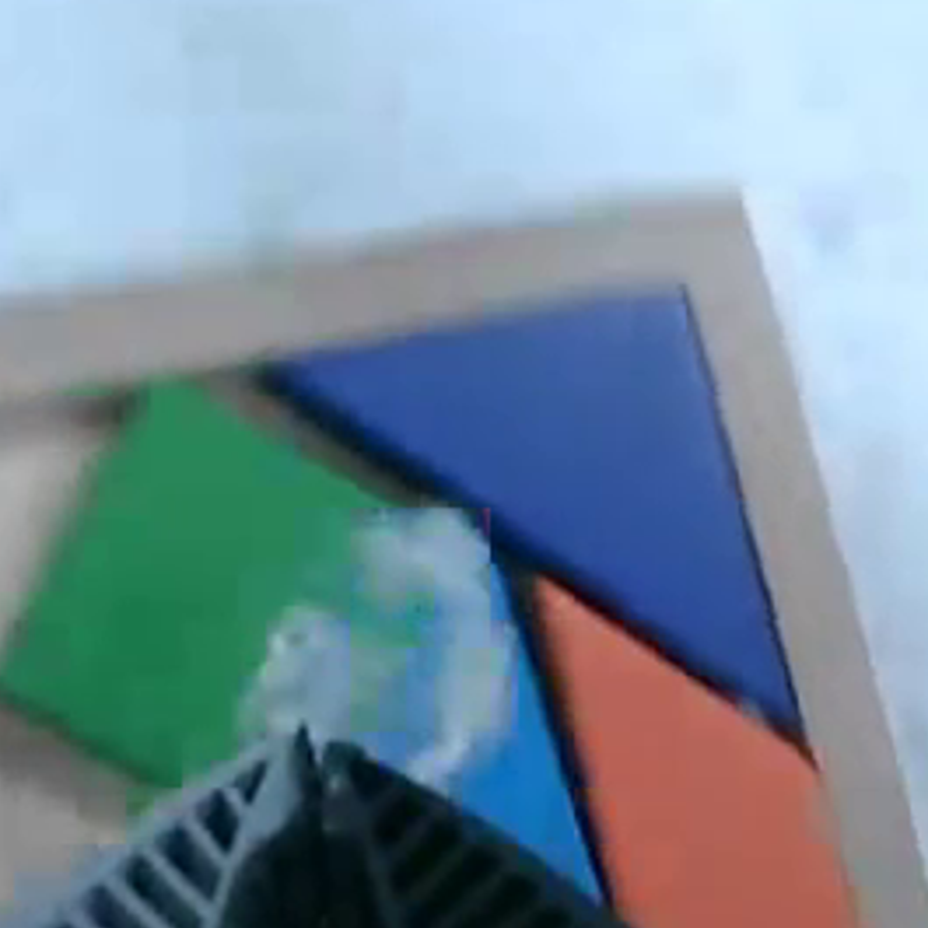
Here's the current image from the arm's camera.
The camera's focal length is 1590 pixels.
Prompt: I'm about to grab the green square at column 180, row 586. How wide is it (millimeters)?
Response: 21 millimeters

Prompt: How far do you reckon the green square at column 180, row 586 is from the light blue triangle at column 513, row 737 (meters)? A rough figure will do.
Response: 0.03 meters

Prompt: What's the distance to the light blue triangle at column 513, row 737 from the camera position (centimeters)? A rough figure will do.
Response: 15 centimeters

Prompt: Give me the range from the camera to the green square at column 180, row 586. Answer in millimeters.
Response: 147 millimeters

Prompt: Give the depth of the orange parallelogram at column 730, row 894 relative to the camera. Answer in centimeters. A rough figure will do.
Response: 15 centimeters

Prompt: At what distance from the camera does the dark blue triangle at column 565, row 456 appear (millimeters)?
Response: 156 millimeters

